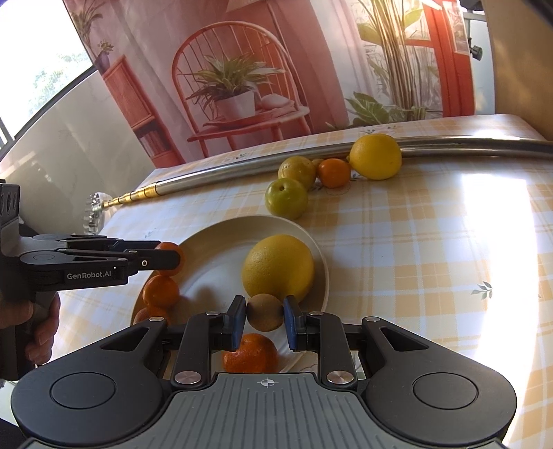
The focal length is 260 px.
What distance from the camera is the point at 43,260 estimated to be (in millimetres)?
137

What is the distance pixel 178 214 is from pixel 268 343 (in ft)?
0.988

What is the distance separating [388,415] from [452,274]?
180 mm

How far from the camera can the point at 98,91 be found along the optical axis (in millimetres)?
916

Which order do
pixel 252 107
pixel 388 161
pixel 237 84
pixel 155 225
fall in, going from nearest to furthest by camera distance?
1. pixel 388 161
2. pixel 155 225
3. pixel 237 84
4. pixel 252 107

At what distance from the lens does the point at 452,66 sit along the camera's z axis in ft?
1.331

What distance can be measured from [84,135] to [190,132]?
0.685 meters

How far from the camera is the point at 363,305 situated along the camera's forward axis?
7.41 inches

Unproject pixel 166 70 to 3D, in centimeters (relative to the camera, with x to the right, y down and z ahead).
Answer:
(-33.4, -57.8, 68.3)

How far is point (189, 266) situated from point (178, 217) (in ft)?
0.479

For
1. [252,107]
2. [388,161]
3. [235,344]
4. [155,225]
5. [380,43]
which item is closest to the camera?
[235,344]

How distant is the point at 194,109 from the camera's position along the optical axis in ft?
2.592

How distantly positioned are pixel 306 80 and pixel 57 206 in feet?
4.655

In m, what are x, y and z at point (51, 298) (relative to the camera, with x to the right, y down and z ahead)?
(-0.186, 0.050, 0.162)

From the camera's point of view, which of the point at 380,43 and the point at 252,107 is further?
the point at 252,107

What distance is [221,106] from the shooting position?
755mm

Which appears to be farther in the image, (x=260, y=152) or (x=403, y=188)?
(x=260, y=152)

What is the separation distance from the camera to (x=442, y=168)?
25.3 centimetres

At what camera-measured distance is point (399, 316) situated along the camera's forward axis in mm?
168

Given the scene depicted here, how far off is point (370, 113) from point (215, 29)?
511 mm

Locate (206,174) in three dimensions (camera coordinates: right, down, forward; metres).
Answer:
(-0.099, -0.114, 0.419)

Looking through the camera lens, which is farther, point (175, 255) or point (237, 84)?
point (237, 84)

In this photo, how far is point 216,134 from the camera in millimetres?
852
